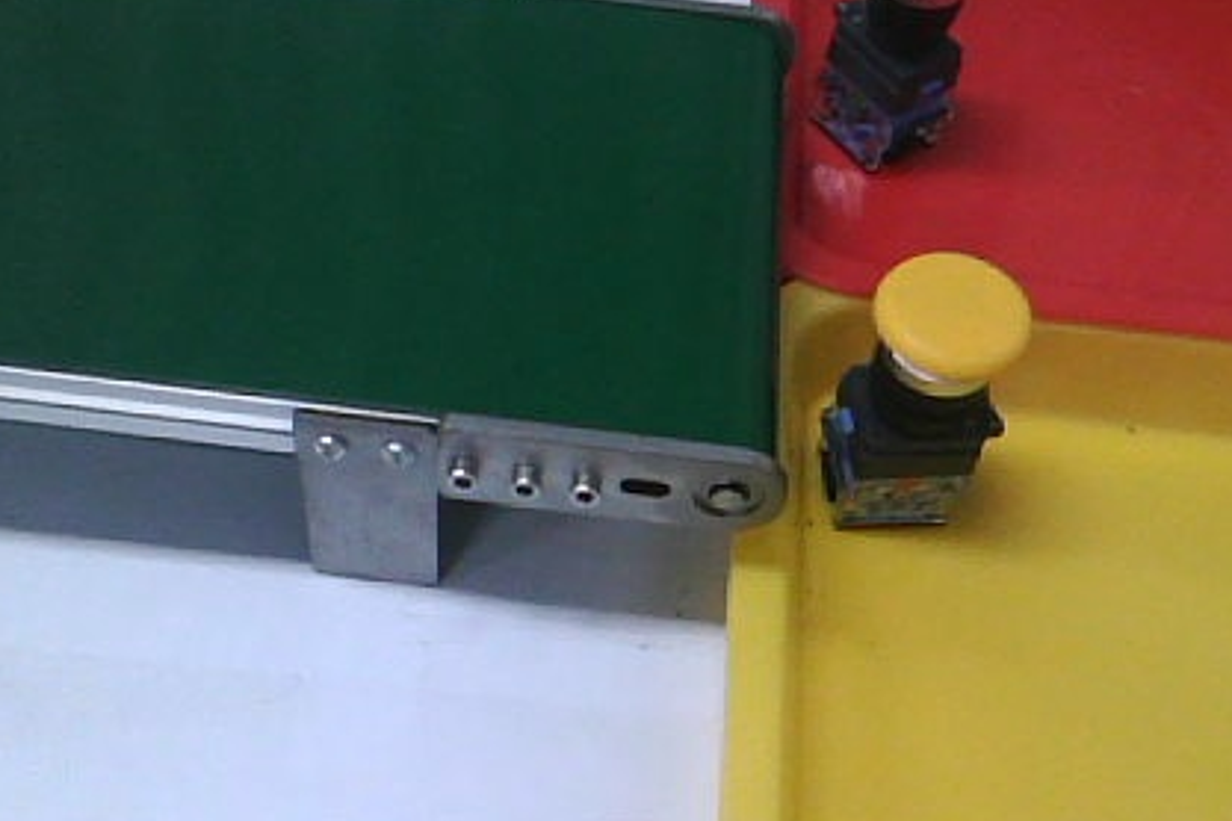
If the red plastic tray near (1215,137) were shoved to the right across the picture, would it head toward the middle or the edge? The edge.
With x growing to the right, is centre_x minus the red plastic tray near (1215,137)'s x less than zero? Yes.
To keep the yellow button near (952,314) in view, which half of the photo should you cover, the right or left? Left.
